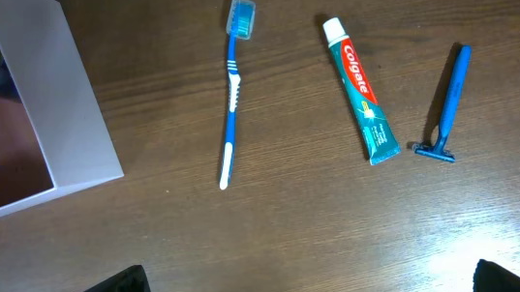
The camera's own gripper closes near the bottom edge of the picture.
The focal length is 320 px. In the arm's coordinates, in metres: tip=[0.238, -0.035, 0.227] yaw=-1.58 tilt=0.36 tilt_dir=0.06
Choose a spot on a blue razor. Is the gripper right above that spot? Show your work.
Blue razor: at (434, 151)
Spot straight below the gripper: (305, 185)
Error right in the picture: about 0.128 m
Error up in the picture: about 0.037 m
Picture right, in the arm's axes = (cos(yaw), sin(yaw)) = (cos(-1.58), sin(-1.58)) = (-0.009, -1.000)
Picture up, in the arm's axes = (-sin(yaw), cos(yaw)) = (1.000, -0.009)
Move = error right * picture right + error up * picture up = 0.128 * (-0.009, -1.000) + 0.037 * (1.000, -0.009) = (0.036, -0.128) m
Target = tip + move = (0.238, -0.035) + (0.036, -0.128) = (0.274, -0.163) m
Distance to move = sqrt(0.036^2 + (-0.128)^2) = 0.133 m
Lined up (within 0.02 m)? 0.133 >= 0.02, so no
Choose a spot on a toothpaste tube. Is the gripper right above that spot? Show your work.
Toothpaste tube: at (382, 148)
Spot straight below the gripper: (305, 185)
Error right in the picture: about 0.077 m
Error up in the picture: about 0.040 m
Picture right, in the arm's axes = (cos(yaw), sin(yaw)) = (cos(-1.58), sin(-1.58)) = (-0.009, -1.000)
Picture up, in the arm's axes = (-sin(yaw), cos(yaw)) = (1.000, -0.009)
Move = error right * picture right + error up * picture up = 0.077 * (-0.009, -1.000) + 0.040 * (1.000, -0.009) = (0.039, -0.077) m
Target = tip + move = (0.238, -0.035) + (0.039, -0.077) = (0.277, -0.112) m
Distance to move = sqrt(0.039^2 + (-0.077)^2) = 0.086 m
Lined up (within 0.02 m)? 0.086 >= 0.02, so no
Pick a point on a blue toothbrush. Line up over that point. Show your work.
Blue toothbrush: at (240, 20)
Spot straight below the gripper: (305, 185)
Error right in the picture: about -0.067 m
Error up in the picture: about 0.163 m
Picture right, in the arm's axes = (cos(yaw), sin(yaw)) = (cos(-1.58), sin(-1.58)) = (-0.009, -1.000)
Picture up, in the arm's axes = (-sin(yaw), cos(yaw)) = (1.000, -0.009)
Move = error right * picture right + error up * picture up = -0.067 * (-0.009, -1.000) + 0.163 * (1.000, -0.009) = (0.164, 0.066) m
Target = tip + move = (0.238, -0.035) + (0.164, 0.066) = (0.402, 0.031) m
Distance to move = sqrt(0.164^2 + 0.066^2) = 0.177 m
Lined up before moving (within 0.02 m)? 0.177 >= 0.02, so no
